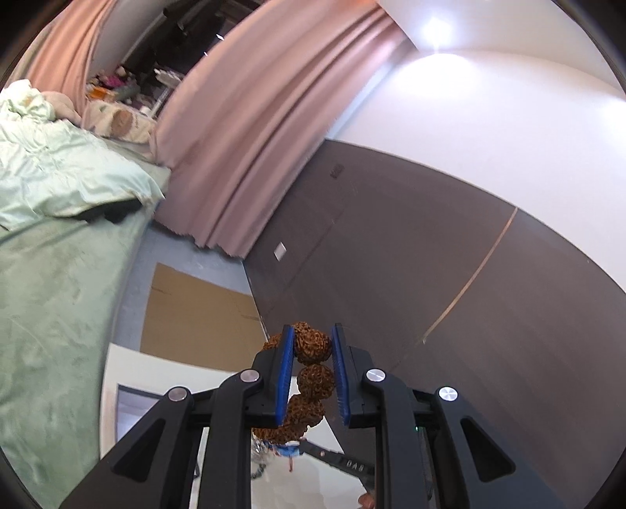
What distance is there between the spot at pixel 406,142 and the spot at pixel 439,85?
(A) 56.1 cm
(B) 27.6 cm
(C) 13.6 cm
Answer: A
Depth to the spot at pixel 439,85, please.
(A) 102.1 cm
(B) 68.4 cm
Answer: A
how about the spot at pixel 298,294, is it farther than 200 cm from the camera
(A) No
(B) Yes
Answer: A
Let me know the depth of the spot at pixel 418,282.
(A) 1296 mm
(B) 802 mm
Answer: B
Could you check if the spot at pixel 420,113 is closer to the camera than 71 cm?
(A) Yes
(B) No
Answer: B
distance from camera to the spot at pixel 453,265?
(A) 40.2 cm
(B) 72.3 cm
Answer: B
